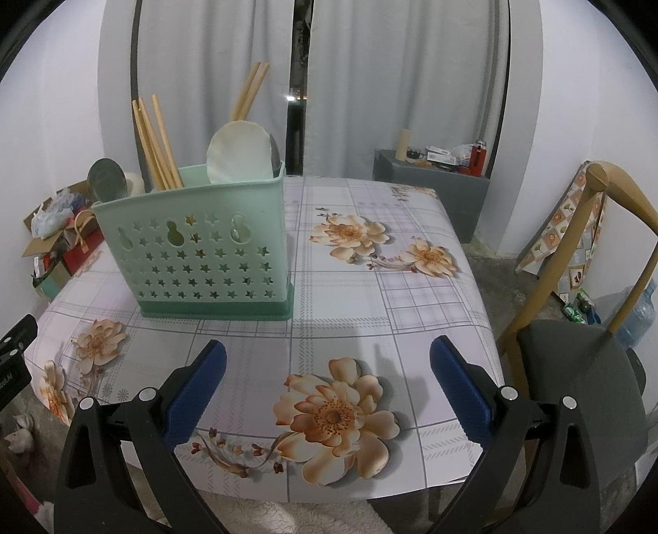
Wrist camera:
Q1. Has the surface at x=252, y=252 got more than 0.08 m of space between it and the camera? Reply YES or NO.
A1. YES

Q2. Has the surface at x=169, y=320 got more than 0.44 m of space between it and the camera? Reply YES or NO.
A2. NO

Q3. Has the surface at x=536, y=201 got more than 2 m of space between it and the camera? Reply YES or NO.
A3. NO

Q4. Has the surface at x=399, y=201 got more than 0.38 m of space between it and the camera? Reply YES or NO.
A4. YES

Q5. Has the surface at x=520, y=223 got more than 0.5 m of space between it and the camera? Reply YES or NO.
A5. YES

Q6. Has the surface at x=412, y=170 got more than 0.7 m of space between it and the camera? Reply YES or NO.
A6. YES

